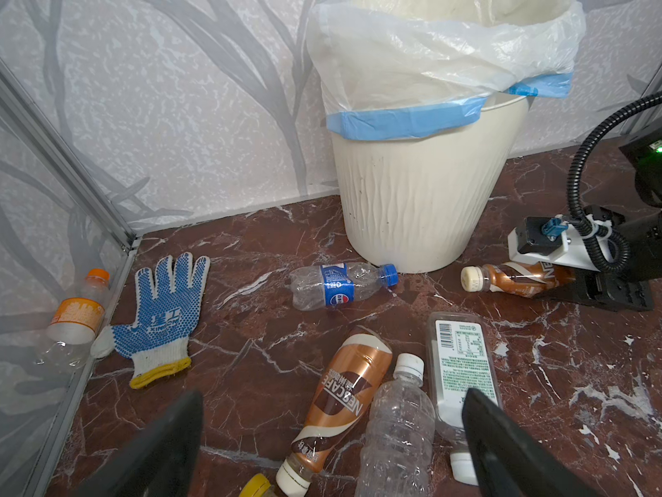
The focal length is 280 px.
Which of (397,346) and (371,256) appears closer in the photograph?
(397,346)

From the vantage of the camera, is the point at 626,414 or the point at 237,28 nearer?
the point at 626,414

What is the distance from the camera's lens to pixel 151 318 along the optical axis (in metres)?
0.429

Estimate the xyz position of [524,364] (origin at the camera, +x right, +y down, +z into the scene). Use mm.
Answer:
(238, 133, 341)

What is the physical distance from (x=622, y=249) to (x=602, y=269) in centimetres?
2.4

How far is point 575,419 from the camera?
0.985ft

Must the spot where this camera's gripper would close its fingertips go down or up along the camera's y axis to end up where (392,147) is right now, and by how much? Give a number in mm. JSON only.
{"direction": "up", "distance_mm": 150}

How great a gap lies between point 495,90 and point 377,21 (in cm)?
11.0

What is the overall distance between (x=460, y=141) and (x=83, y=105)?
55.8 cm

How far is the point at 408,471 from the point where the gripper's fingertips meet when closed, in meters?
0.205

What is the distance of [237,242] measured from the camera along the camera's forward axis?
53.0 cm

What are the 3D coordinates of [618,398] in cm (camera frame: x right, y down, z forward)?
(32.0, 15.6, 30.9)

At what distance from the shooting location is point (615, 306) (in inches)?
11.27

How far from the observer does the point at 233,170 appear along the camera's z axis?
1.854ft

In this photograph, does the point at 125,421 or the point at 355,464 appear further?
the point at 125,421

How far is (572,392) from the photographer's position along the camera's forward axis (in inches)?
12.48

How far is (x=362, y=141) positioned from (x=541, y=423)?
34.6cm

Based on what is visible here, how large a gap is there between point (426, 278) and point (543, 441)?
8.55 inches

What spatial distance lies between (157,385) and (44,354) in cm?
19.3

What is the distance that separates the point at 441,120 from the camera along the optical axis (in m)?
0.249

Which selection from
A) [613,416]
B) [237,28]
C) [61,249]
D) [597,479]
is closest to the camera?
[597,479]

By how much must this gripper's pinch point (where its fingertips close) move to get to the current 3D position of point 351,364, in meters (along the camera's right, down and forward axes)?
(0.023, 0.065, 0.204)

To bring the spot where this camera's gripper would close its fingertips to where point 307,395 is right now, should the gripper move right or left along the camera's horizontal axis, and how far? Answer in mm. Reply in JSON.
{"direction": "left", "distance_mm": 28}

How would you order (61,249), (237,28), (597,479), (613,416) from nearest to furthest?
1. (597,479)
2. (613,416)
3. (237,28)
4. (61,249)

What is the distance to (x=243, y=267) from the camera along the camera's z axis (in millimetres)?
485

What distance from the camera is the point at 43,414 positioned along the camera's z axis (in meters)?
0.388

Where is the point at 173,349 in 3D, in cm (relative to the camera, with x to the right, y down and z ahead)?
(-21.8, 13.1, 38.8)
